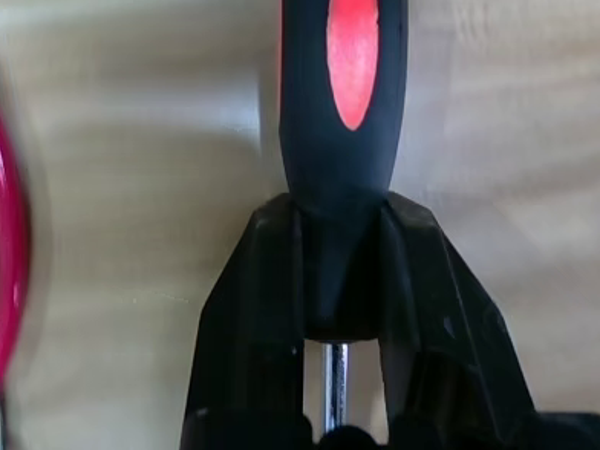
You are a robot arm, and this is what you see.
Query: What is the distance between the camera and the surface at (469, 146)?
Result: 13.2 cm.
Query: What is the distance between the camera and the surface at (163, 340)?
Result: 12.6 cm.
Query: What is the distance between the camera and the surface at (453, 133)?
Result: 13.1 cm.
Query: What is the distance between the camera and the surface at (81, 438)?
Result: 12.4 cm.
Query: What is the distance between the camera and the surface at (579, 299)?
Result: 13.7 cm.
